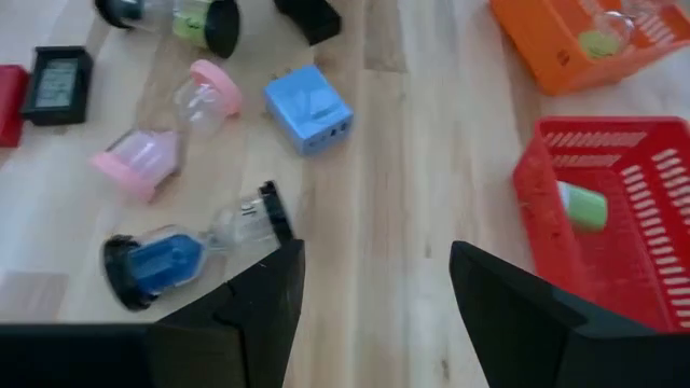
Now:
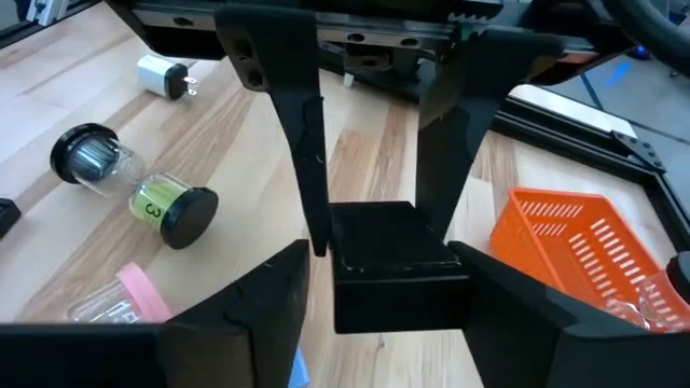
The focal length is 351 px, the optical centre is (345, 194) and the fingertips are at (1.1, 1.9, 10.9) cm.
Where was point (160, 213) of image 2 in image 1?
[199, 25]
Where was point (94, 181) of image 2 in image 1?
[136, 19]
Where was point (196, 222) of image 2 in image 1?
[228, 33]
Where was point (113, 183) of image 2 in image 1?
[153, 16]
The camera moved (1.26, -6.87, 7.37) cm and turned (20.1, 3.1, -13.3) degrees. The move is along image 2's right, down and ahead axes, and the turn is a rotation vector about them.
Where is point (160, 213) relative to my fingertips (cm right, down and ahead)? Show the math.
Same point in image 1: (199, 25)
Lens distortion: small
With the camera's turn undone = (199, 25) rotated by (-20.1, -3.1, 13.3) degrees = (220, 129)
Parallax in y = 129 - 213 = -84 px
Pixels from centre = 129 - 194 = -65 px
Depth = (focal length * move down - pixels from centre * move ahead) / parallax = (351 * (-6.87) - (-65) * 7.37) / (-84) = (-2411.37 - (-479.05)) / (-84) = -1932.32 / (-84) = 23.0 cm
Right of the camera = (x - centre x) * depth / focal length = (160 - 345) * 23.0 / 351 = -12.1 cm
Down from the camera = (y - centre y) * depth / focal length = (213 - 194) * 23.0 / 351 = 1.2 cm
From the fingertips = (right, down, depth) - fingertips = (-12.1, 1.2, 23.0) - (1.1, 1.9, 10.9) = (-13.2, -0.7, 12.1) cm
Between the fingers? no
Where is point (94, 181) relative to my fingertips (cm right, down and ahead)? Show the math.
Same point in image 1: (136, 19)
Lens distortion: small
With the camera's turn undone = (136, 19) rotated by (-20.1, -3.1, 13.3) degrees = (166, 111)
Parallax in x = 166 - 94 = 72 px
Pixels from centre = 166 - 345 = -179 px
Depth = (focal length * move right - pixels from centre * move ahead) / parallax = (351 * 1.26 - (-179) * 7.37) / 72 = (442.26 - (-1319.23)) / 72 = 1761.49 / 72 = 24.5 cm
Right of the camera ≈ -17.8 cm
Down from the camera ≈ -0.9 cm
From the fingertips = (right, down, depth) - fingertips = (-17.8, -0.9, 24.5) - (1.1, 1.9, 10.9) = (-18.9, -2.8, 13.6) cm
Between the fingers? no
